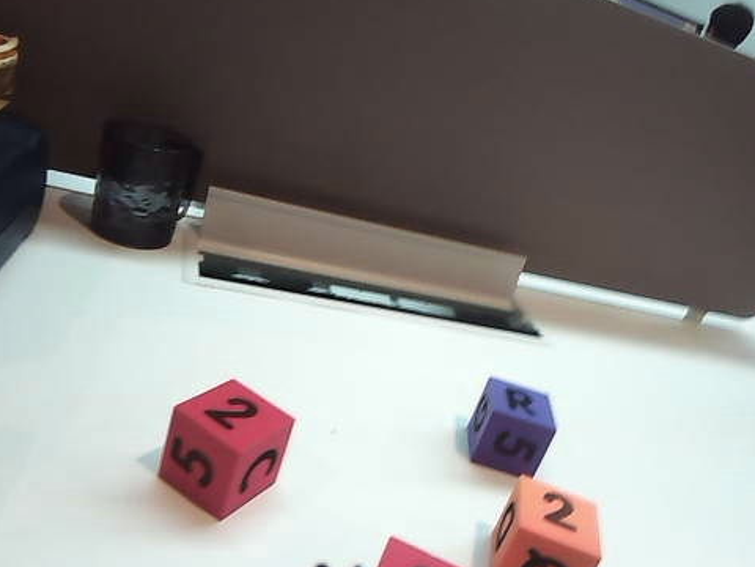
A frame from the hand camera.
- please estimate depth for the red block @ 227,440
[1] 204 millimetres
[2] 391 millimetres
- 2
- check: width of the purple block @ 510,430 < 30 millimetres?
[1] No
[2] Yes
- 1
